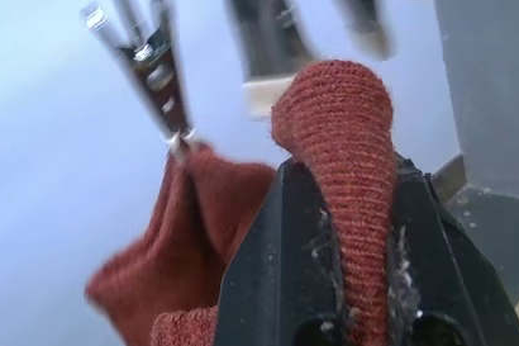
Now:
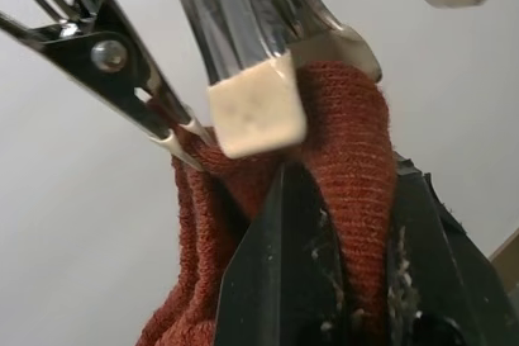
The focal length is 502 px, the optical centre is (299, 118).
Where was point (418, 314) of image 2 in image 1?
on the gripper
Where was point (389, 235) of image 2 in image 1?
on the gripper
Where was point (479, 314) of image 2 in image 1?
on the gripper
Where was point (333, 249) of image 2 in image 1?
on the gripper
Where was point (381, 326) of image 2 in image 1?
on the gripper
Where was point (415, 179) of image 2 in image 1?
on the gripper
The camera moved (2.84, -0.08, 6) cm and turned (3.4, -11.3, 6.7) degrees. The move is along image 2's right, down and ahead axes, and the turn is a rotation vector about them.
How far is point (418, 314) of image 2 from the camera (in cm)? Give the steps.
In image 1: it moves with the camera, so can't triangulate
Depth ≈ 6.0 cm
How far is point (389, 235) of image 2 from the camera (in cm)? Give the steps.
In image 1: it moves with the camera, so can't triangulate
Depth ≈ 6.9 cm
